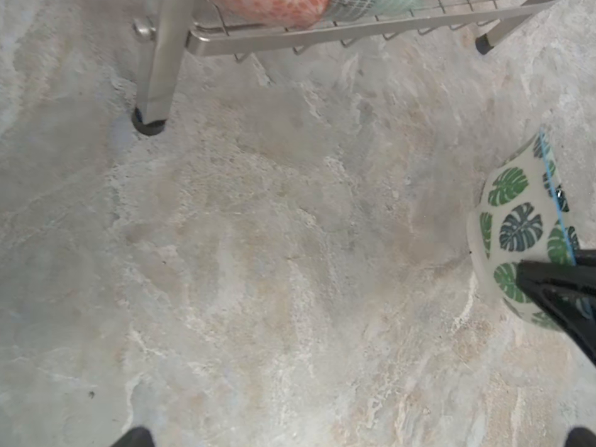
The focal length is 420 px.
Compute the norm of the vector from the surface at <137, 305> to the surface at <426, 371>. Tell me briefly. Answer: About 186mm, straight-line.
Depth estimate for the surface at <120, 427>, please. Tell me briefly. Answer: It's about 211mm away.
i need the depth for the surface at <137, 305>
Tell me briefly. Answer: I'd say 222mm.
Depth reading at the surface at <250, 178>? Tell me briefly. Answer: Maybe 258mm.
Kindly provide the distance between the surface at <120, 427> and the surface at <115, 431>. Tell me briefly. Answer: I'd say 2mm.
